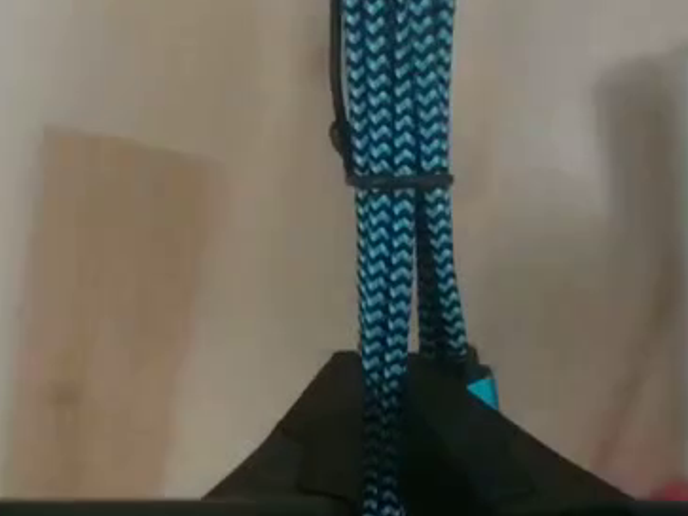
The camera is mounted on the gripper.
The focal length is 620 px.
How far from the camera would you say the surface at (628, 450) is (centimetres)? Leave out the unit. 12.8
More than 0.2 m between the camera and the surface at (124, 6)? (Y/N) N
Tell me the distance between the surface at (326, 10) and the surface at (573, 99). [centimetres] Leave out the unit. 4.9
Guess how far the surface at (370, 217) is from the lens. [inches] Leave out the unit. 3.8
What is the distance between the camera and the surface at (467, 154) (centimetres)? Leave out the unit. 11.9
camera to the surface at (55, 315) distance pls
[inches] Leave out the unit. 5.1
